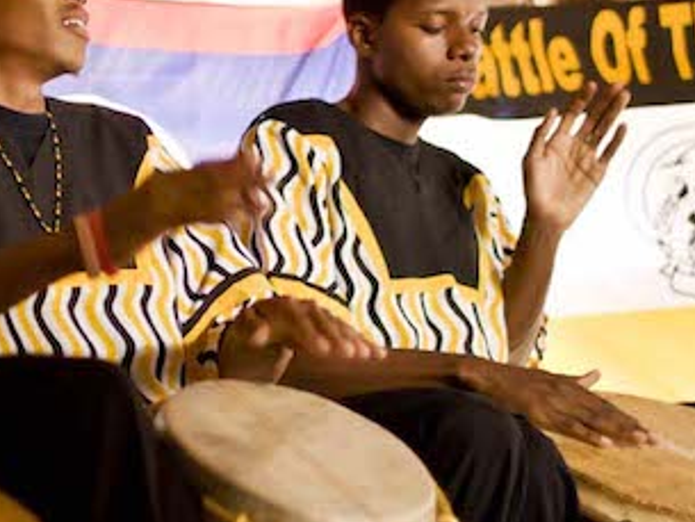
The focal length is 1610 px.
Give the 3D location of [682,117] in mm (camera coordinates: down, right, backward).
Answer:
(-419, 969, -4912)

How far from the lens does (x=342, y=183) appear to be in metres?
3.02

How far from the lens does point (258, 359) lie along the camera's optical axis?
2.39 metres

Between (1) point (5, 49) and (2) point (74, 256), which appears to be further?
(1) point (5, 49)

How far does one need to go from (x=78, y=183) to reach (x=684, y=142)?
2742 millimetres

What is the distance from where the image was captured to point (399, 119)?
128 inches

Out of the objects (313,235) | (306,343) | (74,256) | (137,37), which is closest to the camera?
(74,256)

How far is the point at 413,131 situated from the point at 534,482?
3.81 ft

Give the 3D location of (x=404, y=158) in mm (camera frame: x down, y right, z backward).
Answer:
(-200, 108, -3197)

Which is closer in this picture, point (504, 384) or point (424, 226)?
point (504, 384)

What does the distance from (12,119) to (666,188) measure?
273 cm

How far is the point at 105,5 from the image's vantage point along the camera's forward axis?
14.4ft

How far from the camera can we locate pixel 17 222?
243cm

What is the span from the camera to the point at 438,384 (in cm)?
252

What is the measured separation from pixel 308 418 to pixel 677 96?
313 cm

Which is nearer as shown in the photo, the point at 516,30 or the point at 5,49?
the point at 5,49

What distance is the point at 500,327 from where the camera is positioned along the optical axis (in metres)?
3.19

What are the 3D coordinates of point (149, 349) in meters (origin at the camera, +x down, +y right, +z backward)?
(0.14, -0.30, -2.45)

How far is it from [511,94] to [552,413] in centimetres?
247

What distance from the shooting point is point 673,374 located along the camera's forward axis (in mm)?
4773

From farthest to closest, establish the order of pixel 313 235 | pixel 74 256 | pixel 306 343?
1. pixel 313 235
2. pixel 306 343
3. pixel 74 256

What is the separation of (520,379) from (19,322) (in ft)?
2.55

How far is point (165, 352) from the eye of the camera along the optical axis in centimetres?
247
